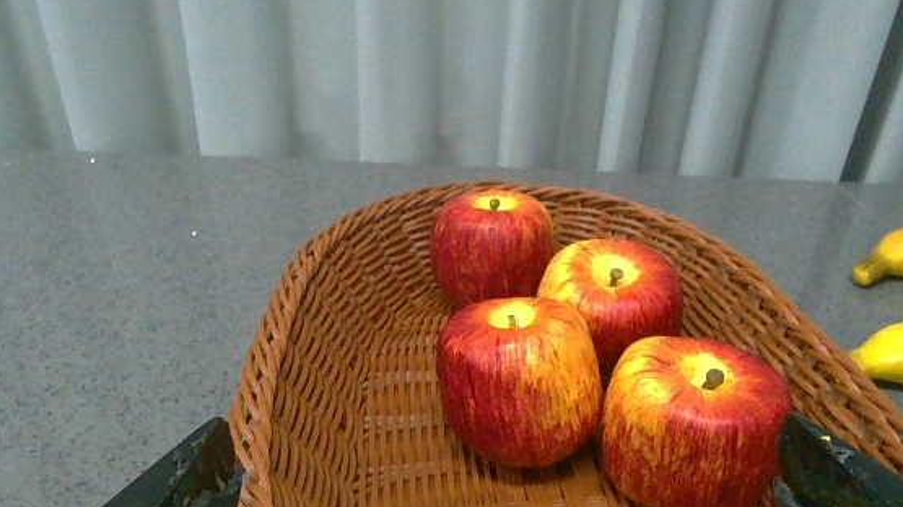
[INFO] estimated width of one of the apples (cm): 6.5
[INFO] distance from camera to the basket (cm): 24.3
